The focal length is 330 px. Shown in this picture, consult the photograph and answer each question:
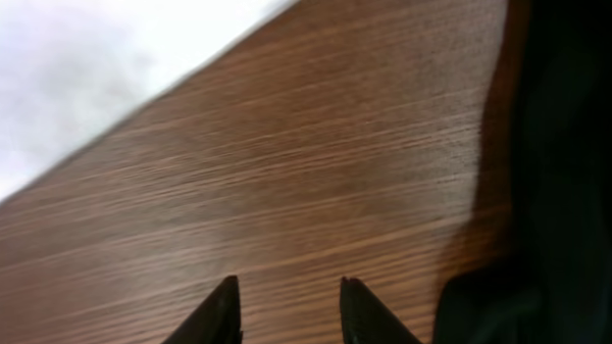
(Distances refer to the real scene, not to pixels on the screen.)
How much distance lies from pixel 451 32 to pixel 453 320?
0.140m

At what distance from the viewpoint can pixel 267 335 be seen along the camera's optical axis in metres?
0.180

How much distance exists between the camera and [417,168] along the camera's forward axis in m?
0.144

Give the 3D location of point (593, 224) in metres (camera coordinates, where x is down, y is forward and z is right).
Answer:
(0.023, 0.148, 0.127)

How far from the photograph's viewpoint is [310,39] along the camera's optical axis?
0.398 ft

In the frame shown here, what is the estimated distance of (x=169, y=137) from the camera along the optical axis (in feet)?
0.436

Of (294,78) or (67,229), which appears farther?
(67,229)

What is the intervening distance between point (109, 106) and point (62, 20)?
0.106ft

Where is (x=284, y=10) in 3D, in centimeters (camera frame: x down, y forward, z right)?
(-5.7, 11.7, -0.8)

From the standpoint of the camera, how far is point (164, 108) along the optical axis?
12.8 cm

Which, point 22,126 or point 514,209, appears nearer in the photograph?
point 22,126

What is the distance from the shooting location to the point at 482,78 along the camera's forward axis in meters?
0.130

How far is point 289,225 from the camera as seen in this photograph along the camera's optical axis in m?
0.152

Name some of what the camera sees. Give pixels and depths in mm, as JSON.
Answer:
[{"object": "black garment", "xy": [566, 172], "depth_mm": 144}]

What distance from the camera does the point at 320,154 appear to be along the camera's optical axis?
13.9cm

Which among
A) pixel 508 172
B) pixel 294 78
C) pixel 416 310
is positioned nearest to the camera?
pixel 294 78

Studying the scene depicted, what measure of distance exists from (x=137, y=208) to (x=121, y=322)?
7.2cm
